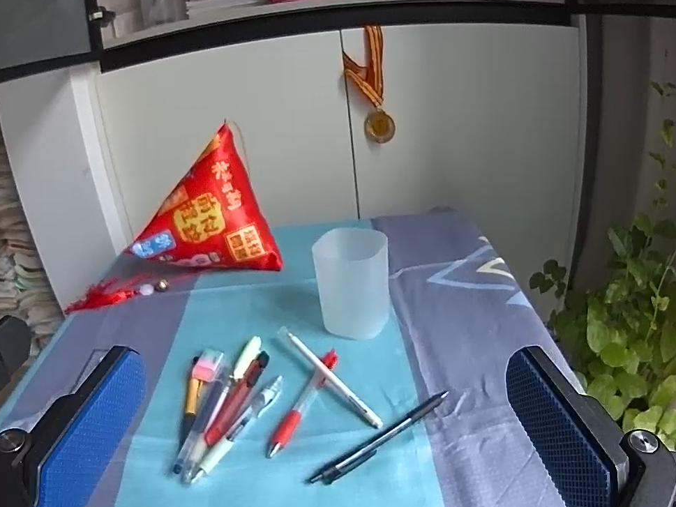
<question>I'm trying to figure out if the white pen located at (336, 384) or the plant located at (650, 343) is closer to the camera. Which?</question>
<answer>The white pen, it seems.</answer>
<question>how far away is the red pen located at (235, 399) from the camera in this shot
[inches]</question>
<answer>Approximately 14.1in.</answer>
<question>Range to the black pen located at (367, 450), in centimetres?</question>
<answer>29.6cm from the camera.</answer>
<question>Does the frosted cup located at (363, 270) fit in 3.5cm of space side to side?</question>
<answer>No</answer>
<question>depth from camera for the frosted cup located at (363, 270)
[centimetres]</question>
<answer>About 40.0cm from the camera.</answer>
